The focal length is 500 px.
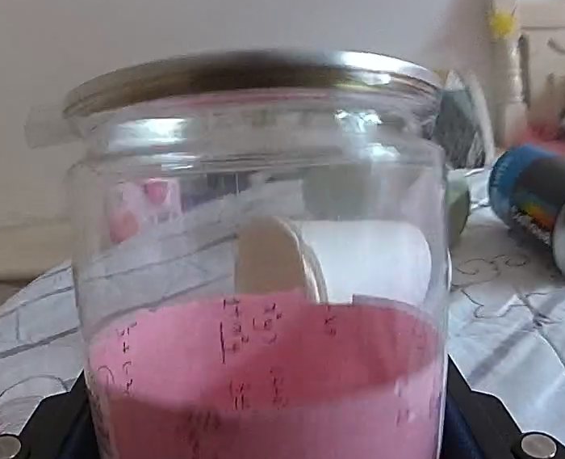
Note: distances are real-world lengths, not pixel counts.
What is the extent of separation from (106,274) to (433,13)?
4.347 feet

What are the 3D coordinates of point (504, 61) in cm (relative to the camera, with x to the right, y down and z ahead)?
(58.7, -43.8, 116.5)

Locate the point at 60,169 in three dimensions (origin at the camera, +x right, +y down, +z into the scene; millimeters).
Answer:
(-702, -188, 1458)

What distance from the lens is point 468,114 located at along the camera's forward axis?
1.092 metres

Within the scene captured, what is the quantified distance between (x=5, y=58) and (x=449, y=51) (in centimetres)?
134.3

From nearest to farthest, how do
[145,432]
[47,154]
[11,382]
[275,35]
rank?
[145,432]
[11,382]
[275,35]
[47,154]

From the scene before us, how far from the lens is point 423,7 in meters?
1.186

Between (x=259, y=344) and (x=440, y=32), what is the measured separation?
132.3 centimetres

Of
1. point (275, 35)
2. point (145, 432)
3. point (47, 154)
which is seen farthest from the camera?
point (47, 154)

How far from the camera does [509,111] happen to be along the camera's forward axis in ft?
3.898

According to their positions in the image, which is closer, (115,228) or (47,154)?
(115,228)

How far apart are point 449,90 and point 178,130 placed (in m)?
1.169

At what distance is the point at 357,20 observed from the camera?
3.999 feet

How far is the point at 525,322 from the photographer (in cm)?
22.5

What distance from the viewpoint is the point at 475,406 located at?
86mm

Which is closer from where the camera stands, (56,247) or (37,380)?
(37,380)

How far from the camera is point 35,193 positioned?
4.906 feet

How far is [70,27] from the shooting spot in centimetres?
130.7

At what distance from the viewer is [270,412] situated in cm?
6.5

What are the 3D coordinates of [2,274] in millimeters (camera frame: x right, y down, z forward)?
(-730, 121, 1151)

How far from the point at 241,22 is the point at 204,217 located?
1.313 m

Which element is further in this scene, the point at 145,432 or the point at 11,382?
the point at 11,382

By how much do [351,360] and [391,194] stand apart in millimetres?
26
